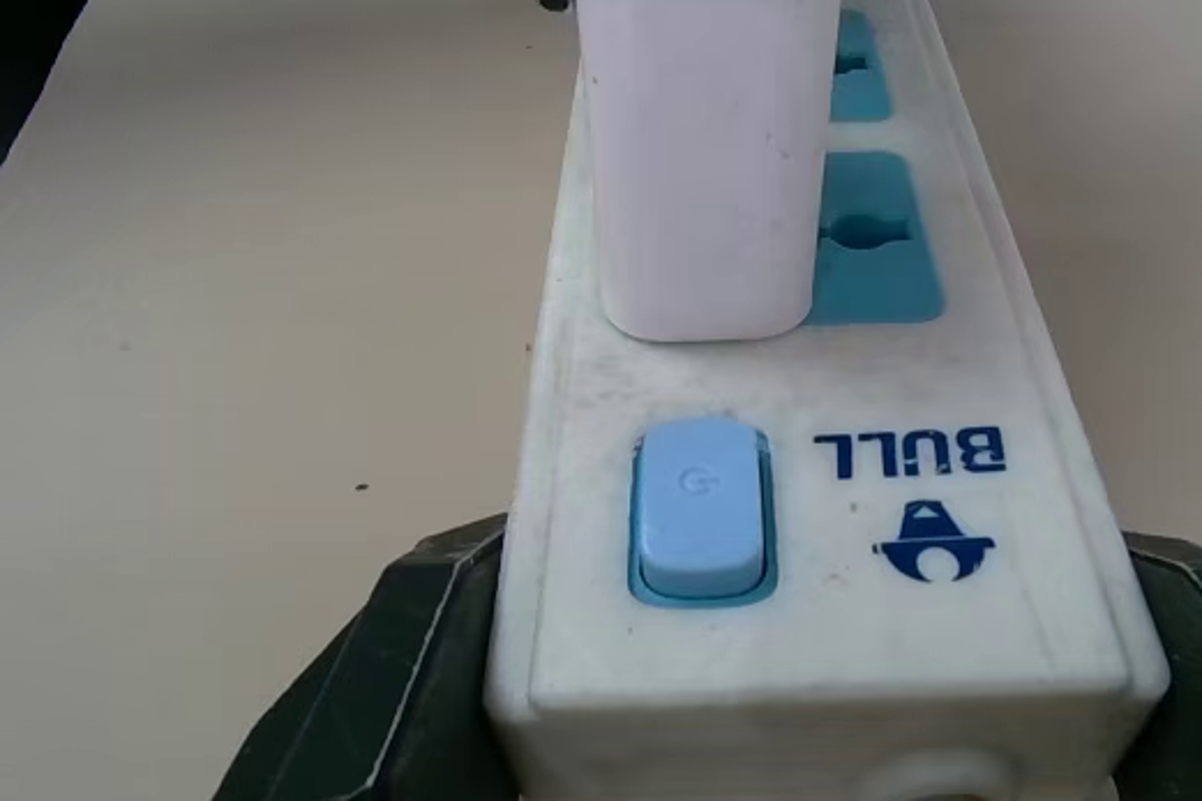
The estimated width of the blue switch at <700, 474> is eleven millimetres.
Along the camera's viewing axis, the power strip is seventy-four millimetres out.
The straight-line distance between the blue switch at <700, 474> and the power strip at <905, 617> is twenty-two millimetres.
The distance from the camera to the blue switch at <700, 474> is eighty-two millimetres.
